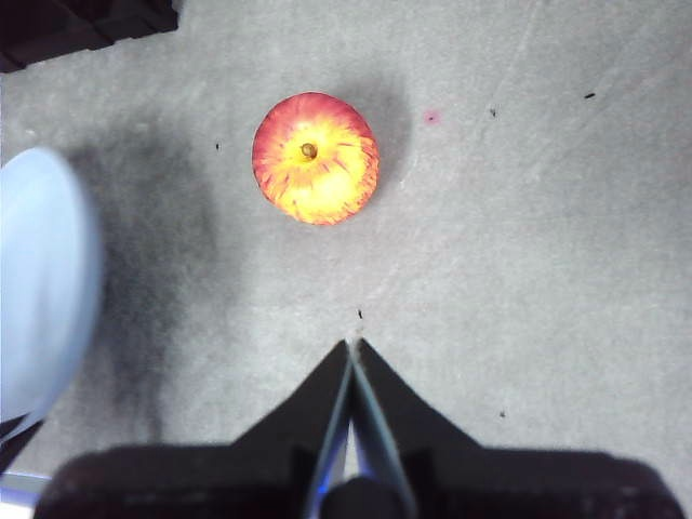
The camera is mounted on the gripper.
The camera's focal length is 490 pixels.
Could you tell me the side and height adjustment to line the gripper up with the apple, in centimeters? A rough figure will do. Count right and up as positive.
[-2, +3]
how far do I still have to push forward to be even with the apple
Report lengths in centimeters. A rough figure will do.
15
